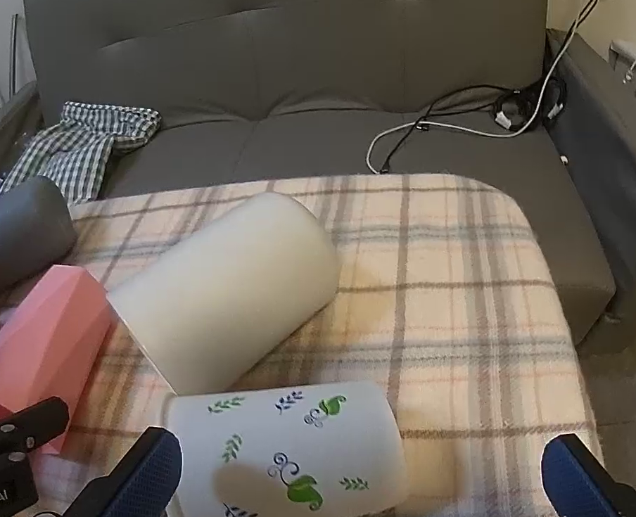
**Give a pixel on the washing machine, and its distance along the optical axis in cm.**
I don't see the washing machine anywhere in the frame.

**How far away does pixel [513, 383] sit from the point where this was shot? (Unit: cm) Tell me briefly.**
Pixel [513, 383] sits about 19.3 cm away.

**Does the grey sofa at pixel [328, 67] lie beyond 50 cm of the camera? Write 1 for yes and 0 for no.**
1

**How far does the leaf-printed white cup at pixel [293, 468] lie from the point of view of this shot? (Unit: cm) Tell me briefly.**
About 12.4 cm.

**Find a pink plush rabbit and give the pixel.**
I can't tell, because I don't see any pink plush rabbit.

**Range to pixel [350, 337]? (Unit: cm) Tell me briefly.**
About 22.5 cm from the camera.

